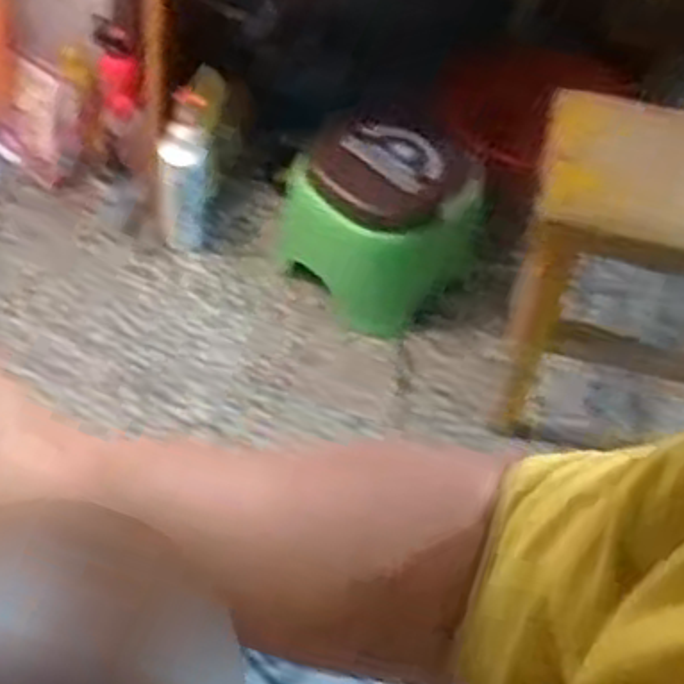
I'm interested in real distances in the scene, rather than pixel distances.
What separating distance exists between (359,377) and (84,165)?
0.585 metres

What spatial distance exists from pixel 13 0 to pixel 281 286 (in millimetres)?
643

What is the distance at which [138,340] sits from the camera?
1.850m

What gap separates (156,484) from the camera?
0.366m

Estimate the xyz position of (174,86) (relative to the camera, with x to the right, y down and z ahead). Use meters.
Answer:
(-0.280, -0.426, 1.915)

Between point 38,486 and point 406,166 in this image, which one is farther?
point 406,166

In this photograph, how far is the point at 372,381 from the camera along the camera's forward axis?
1868 millimetres

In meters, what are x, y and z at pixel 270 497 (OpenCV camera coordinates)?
(-0.024, 0.052, 0.398)

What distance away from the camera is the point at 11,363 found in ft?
5.872

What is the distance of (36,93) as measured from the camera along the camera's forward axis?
2.001 meters

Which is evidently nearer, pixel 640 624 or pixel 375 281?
pixel 640 624

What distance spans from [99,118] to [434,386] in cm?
70.7

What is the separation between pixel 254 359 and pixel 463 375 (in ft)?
1.086

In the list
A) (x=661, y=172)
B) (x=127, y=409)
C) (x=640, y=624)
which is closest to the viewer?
(x=640, y=624)

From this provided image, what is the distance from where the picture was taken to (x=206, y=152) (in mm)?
1829

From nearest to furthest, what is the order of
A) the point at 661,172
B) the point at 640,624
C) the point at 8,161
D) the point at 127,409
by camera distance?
the point at 640,624
the point at 661,172
the point at 127,409
the point at 8,161

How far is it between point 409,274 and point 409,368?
152 mm

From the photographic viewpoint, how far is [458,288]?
196.1cm

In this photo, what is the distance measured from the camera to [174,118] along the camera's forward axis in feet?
6.227

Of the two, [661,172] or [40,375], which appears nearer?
[661,172]

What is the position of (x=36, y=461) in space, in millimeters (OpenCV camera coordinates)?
(-86, 34, 326)

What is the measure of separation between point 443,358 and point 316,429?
24.3cm

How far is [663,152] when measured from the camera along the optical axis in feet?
5.096
